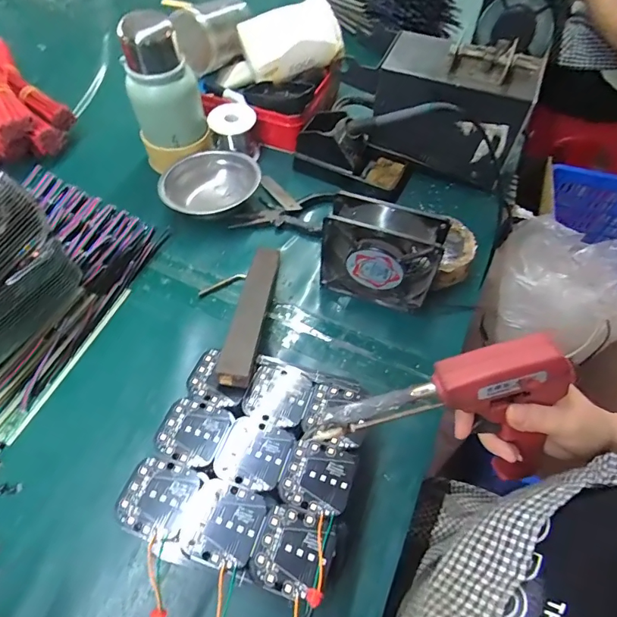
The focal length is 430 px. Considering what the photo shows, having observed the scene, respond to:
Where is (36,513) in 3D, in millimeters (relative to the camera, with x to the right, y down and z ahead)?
(-242, 183, 381)

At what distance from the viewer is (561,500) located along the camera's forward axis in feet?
0.859

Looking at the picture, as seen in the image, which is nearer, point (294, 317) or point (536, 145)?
point (294, 317)

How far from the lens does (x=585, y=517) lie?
10.18 inches

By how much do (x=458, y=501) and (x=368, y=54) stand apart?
2.001 feet

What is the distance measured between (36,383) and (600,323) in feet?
2.518

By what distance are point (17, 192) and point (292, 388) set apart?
283 millimetres

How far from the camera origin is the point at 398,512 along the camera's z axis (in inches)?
15.10

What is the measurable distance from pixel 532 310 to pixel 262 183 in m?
0.454

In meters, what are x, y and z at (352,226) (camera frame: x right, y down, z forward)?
(0.043, -0.081, 0.419)

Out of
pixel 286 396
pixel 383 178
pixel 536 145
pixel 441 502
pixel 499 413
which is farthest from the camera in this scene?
pixel 536 145

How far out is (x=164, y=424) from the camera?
35.6 centimetres

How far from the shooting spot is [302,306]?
1.632 feet

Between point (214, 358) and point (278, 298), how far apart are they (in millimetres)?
135

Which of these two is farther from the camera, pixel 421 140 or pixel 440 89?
pixel 421 140

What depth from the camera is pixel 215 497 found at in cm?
32.4

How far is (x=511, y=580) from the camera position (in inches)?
9.74

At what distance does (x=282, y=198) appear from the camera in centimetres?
57.6

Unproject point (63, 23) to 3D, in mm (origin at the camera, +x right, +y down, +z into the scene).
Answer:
(-459, -533, 801)

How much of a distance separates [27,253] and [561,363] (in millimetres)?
432

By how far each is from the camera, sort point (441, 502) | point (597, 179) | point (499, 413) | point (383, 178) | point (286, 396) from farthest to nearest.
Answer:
point (597, 179)
point (383, 178)
point (441, 502)
point (286, 396)
point (499, 413)

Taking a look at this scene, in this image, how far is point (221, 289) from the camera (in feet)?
1.665

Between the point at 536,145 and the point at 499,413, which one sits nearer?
the point at 499,413
